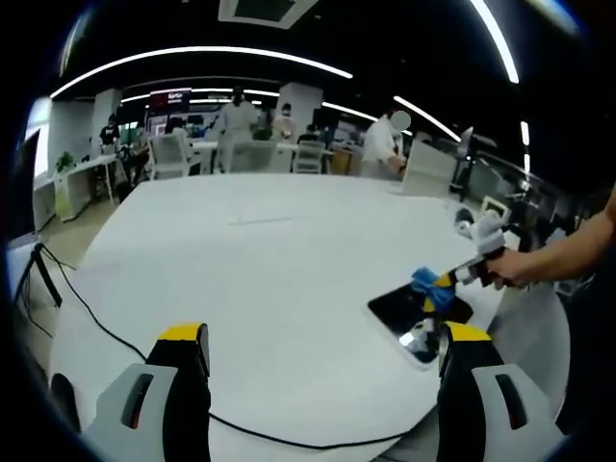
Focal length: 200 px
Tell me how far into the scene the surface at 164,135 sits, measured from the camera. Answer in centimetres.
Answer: 131.8
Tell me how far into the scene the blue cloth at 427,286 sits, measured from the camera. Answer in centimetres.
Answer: 38.5
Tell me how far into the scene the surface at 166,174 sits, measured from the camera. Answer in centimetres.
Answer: 146.8
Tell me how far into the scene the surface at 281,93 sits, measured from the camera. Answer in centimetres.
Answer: 501.5
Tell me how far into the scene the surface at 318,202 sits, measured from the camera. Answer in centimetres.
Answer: 81.4
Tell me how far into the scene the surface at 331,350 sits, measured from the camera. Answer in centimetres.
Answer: 25.5
